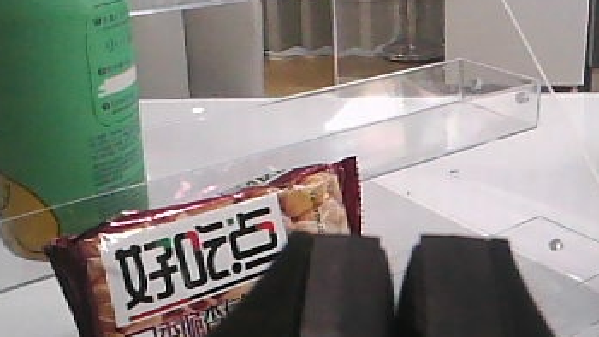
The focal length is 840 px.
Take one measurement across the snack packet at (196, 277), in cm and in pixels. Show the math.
Actual size ≈ 14.1 cm
Edge pixels: (78, 324), (359, 213)
Size in the image = √((359 − 78)² + (324 − 213)²) = 302 px
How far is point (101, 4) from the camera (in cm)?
36.1
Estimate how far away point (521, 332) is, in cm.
8.9
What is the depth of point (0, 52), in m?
0.347
